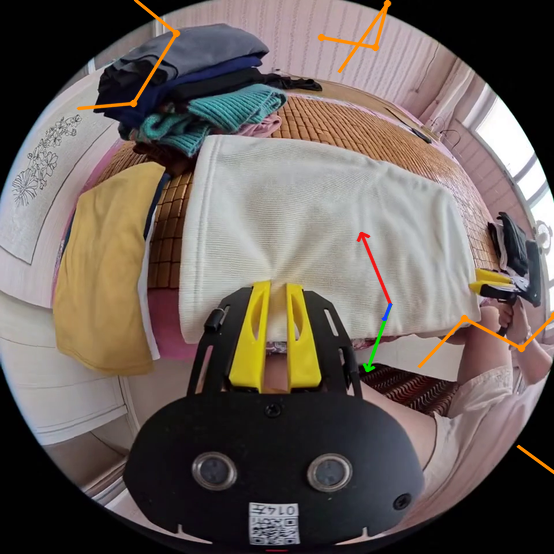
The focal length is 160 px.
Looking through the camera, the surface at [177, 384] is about 53.8 cm away.
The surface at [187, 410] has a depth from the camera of 4.2 cm.
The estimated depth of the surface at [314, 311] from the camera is 9.5 cm.
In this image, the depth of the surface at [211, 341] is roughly 7.4 cm.
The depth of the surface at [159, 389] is 52.3 cm.
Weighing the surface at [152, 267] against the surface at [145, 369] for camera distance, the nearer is the surface at [145, 369].
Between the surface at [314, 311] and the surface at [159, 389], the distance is 84.7 cm.
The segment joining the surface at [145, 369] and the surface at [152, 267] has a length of 13.5 cm.
